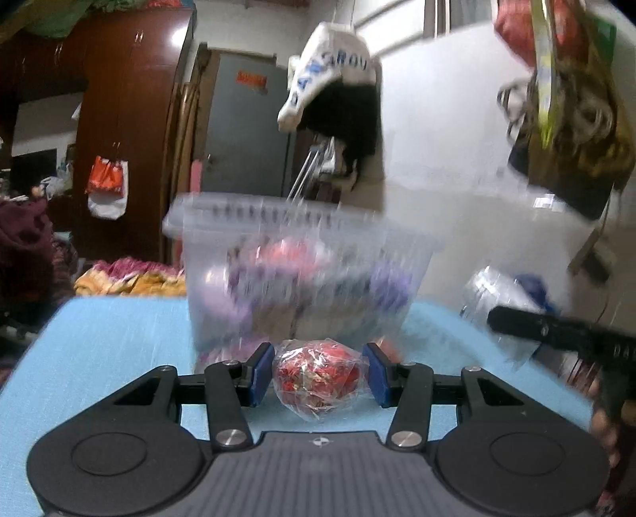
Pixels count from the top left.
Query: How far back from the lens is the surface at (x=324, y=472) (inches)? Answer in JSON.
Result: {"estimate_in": 2}
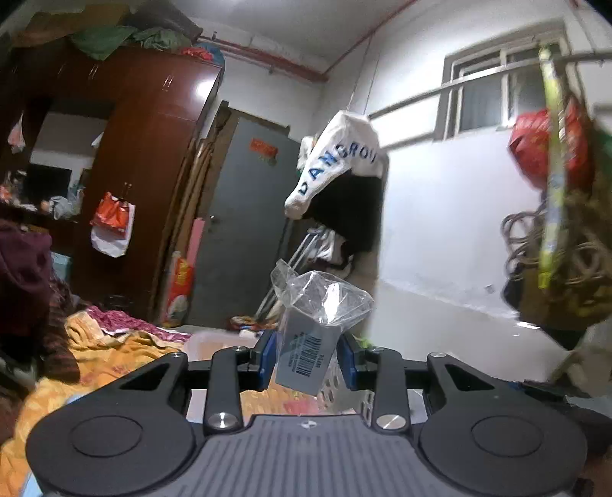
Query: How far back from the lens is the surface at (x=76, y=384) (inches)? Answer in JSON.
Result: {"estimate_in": 22}
